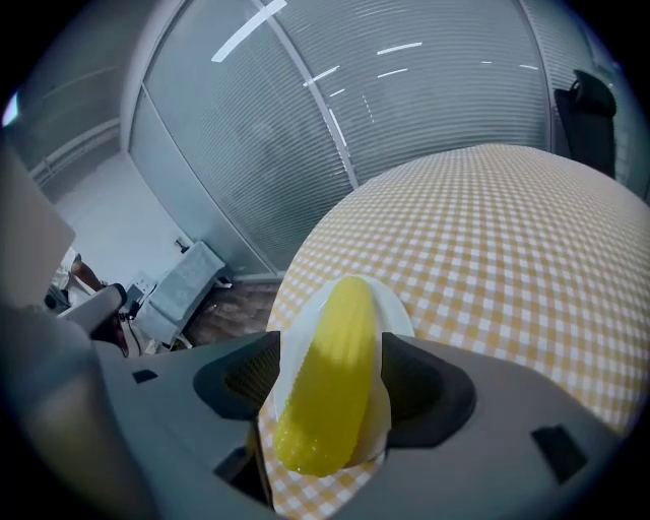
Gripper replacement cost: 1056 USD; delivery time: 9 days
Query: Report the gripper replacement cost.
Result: 1056 USD
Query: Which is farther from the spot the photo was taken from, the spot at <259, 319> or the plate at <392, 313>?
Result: spot at <259, 319>
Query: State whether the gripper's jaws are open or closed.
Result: open
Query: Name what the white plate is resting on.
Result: a checkered tablecloth
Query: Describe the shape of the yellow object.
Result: long and rounded, tapering slightly
